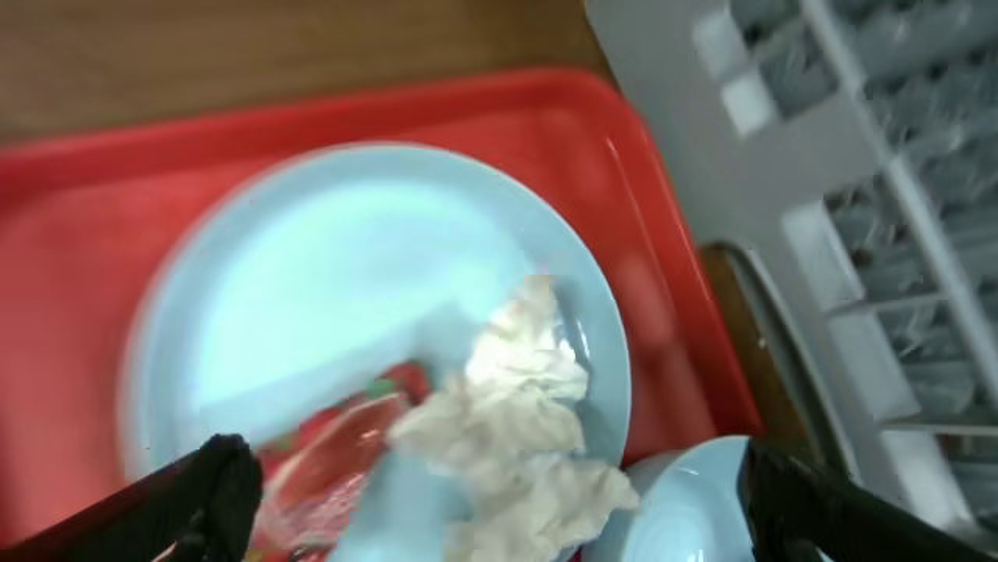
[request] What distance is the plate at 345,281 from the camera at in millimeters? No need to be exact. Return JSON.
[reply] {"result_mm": 209}
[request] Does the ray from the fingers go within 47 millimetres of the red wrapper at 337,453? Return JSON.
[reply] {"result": false}
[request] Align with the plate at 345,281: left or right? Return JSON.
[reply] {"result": "left"}
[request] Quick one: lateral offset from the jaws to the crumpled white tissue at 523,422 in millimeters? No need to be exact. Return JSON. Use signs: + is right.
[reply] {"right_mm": 10}
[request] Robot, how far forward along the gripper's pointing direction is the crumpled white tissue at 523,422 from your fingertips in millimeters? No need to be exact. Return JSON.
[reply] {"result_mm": 81}
